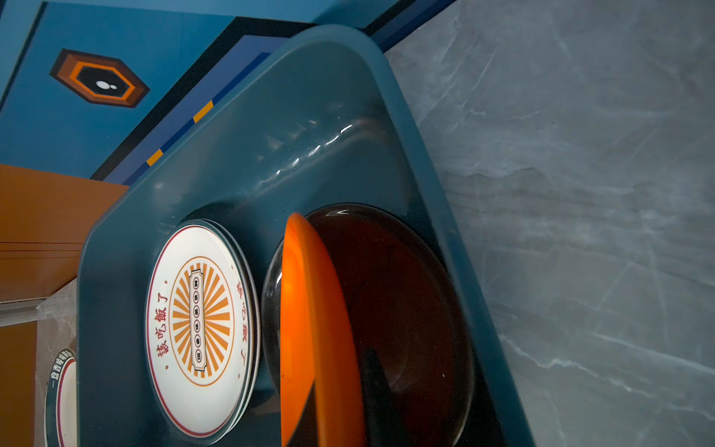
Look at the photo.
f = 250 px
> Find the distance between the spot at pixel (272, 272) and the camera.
7.3 in
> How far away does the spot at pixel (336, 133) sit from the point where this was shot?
7.3 in
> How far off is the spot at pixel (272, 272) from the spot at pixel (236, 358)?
3.2 in
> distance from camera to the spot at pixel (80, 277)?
9.8 in
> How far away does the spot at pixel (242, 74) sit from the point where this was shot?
7.5 in
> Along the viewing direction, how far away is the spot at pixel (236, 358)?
8.1 in
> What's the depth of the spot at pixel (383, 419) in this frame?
2.4 in
